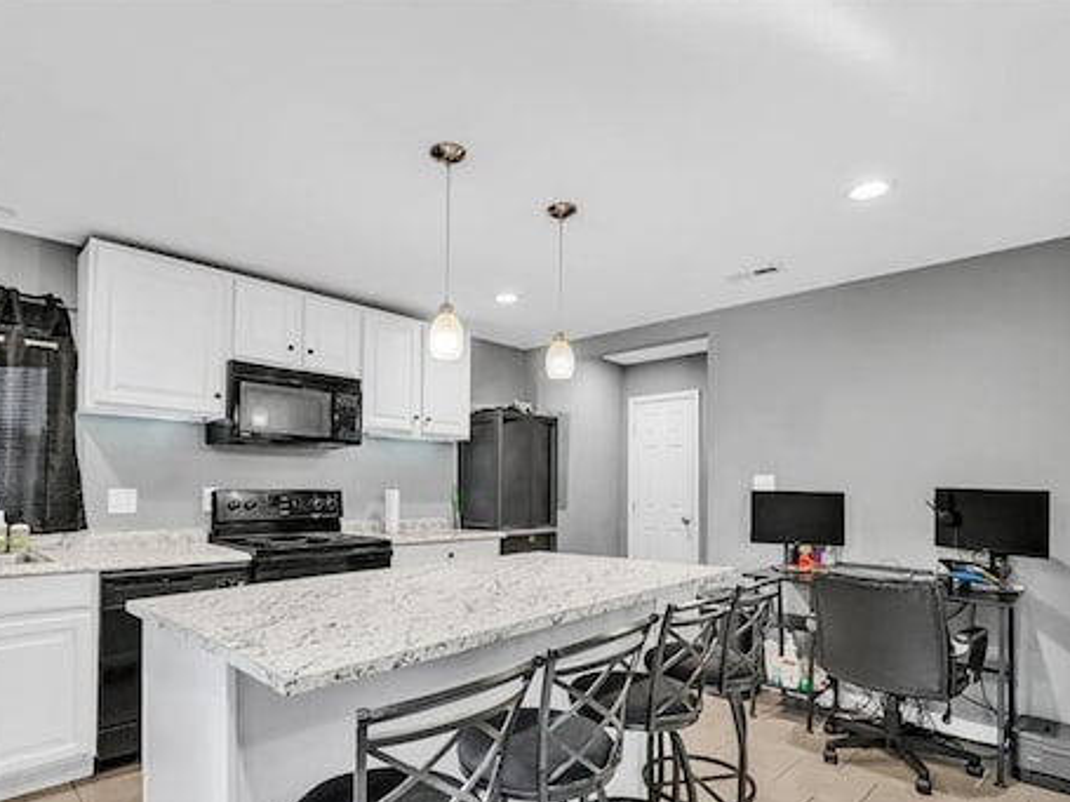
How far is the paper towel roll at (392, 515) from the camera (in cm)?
450.8
